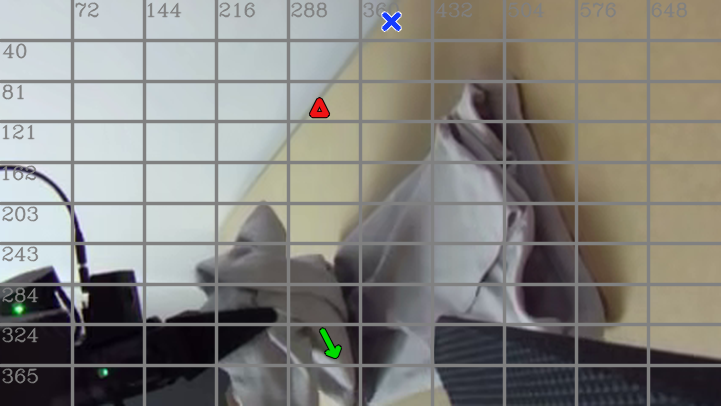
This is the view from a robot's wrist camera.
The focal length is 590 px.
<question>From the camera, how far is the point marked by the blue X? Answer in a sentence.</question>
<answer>The distance between the lens and the point marked by the blue X is 56.4 cm.</answer>
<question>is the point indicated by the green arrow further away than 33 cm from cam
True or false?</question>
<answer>true</answer>
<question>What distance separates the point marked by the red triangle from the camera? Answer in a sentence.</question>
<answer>The point marked by the red triangle has a depth from the camera of 70.2 cm.</answer>
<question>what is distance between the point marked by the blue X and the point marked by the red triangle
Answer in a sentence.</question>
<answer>The vector from the point marked by the blue X to the point marked by the red triangle has a length of 17.3 cm.</answer>
